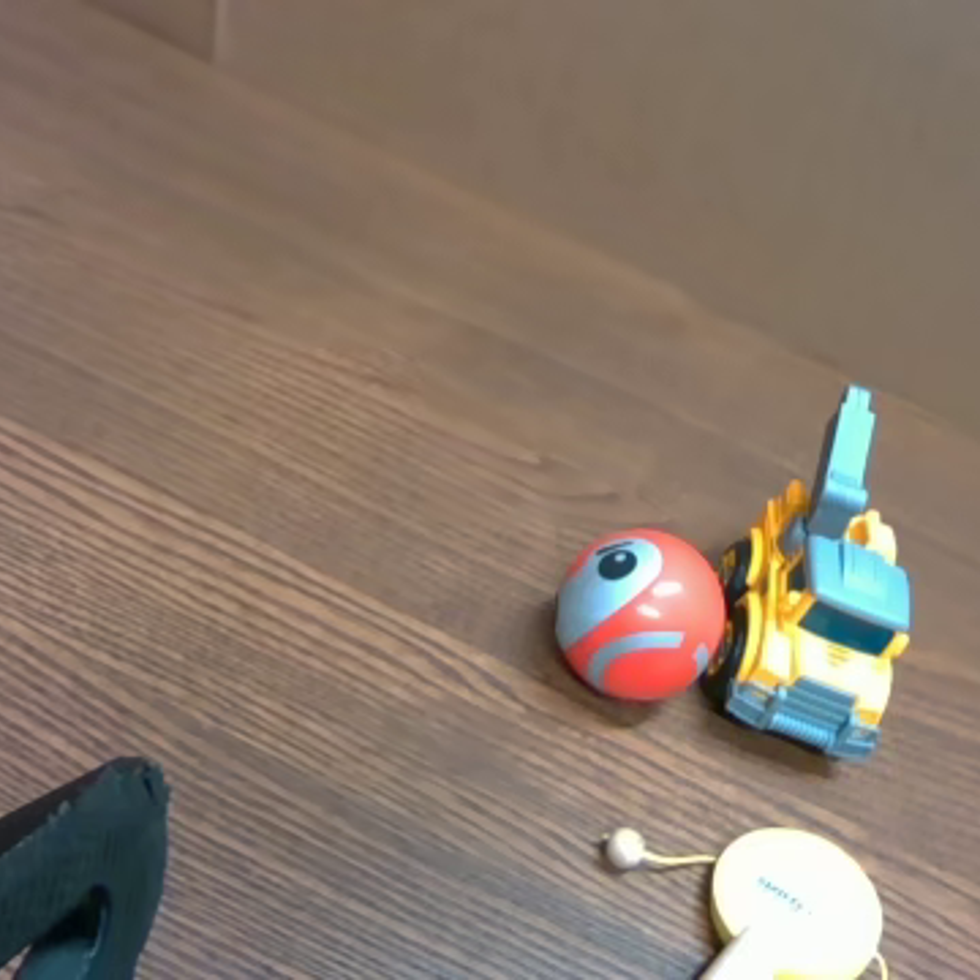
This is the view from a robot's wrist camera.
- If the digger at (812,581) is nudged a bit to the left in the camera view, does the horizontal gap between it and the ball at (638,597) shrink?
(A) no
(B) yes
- B
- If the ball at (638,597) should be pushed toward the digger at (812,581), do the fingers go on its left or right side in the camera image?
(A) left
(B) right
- A
